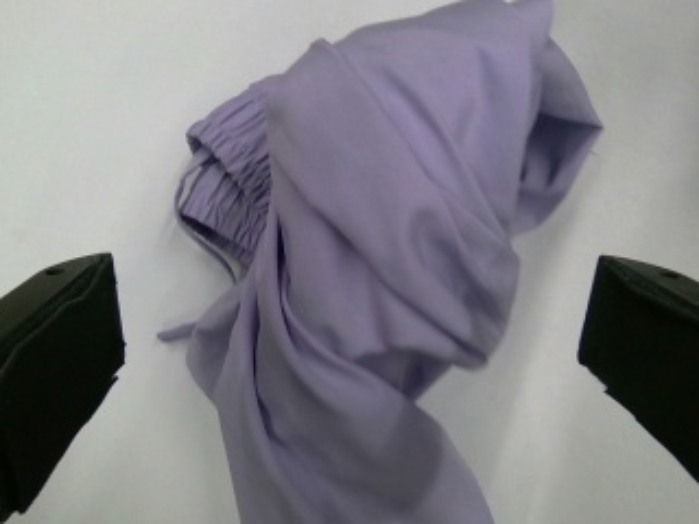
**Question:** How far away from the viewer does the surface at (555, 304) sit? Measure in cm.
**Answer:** 21.4

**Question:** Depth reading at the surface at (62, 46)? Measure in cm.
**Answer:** 24.4

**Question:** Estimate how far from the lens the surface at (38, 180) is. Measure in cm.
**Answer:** 22.4

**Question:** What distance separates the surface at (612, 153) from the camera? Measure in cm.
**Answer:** 23.3

